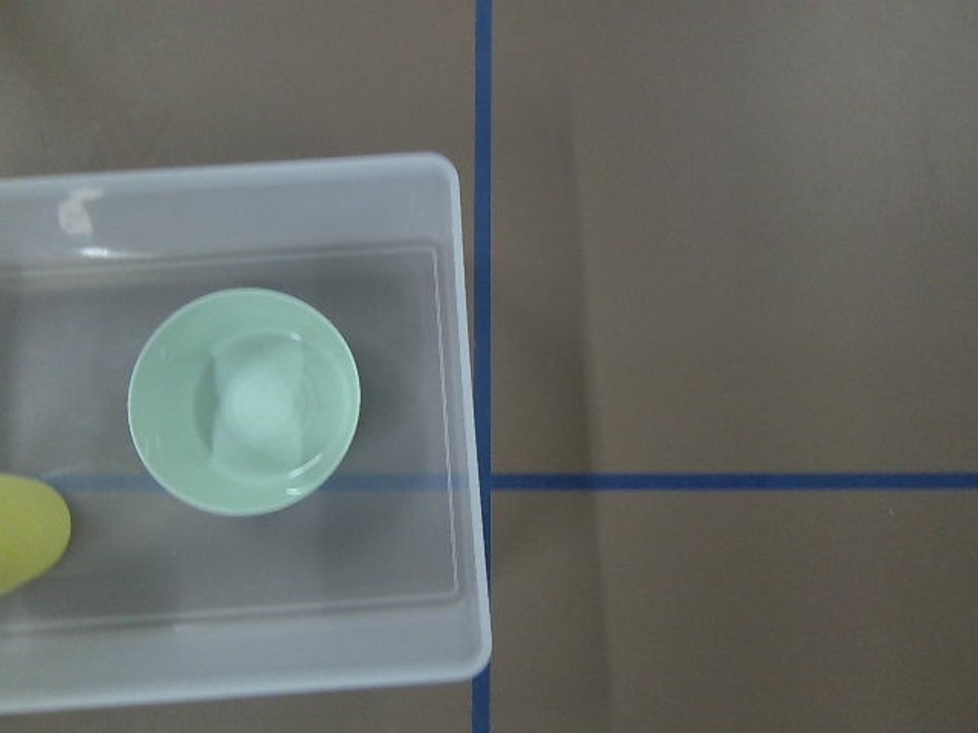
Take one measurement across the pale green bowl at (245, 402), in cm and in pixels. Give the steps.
Physical span ≈ 11.9 cm
Edge pixels: (244, 289), (244, 515)
Apparent span = 515 - 289 = 226 px
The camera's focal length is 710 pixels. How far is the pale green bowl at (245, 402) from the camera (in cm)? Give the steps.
Distance = focal length · physical span / apparent span = 710 · 11.9 / 226 = 37.4 cm
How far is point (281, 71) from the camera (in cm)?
44.0
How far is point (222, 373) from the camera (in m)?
0.41
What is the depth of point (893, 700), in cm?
40.3
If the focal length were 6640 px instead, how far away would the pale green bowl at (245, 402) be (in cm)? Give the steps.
Distance = focal length · physical span / apparent span = 6640 · 11.9 / 226 = 349.6 cm
